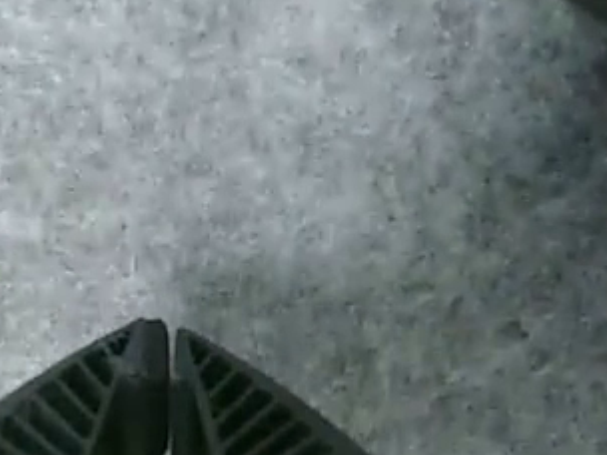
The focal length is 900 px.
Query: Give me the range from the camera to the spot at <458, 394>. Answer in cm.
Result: 13.9 cm
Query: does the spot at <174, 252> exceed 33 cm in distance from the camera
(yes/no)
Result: no
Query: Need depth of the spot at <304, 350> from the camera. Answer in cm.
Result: 13.8 cm
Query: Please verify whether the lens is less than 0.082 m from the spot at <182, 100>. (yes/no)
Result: no
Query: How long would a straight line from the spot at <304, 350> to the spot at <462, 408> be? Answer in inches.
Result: 1.0 in
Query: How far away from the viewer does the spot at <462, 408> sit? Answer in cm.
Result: 13.9 cm
